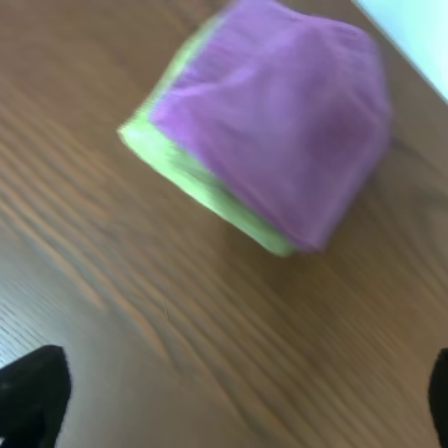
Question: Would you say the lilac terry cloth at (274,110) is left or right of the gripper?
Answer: right

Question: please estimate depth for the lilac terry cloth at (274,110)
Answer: 27.8 cm

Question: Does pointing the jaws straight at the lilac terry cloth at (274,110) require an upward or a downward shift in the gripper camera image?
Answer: up

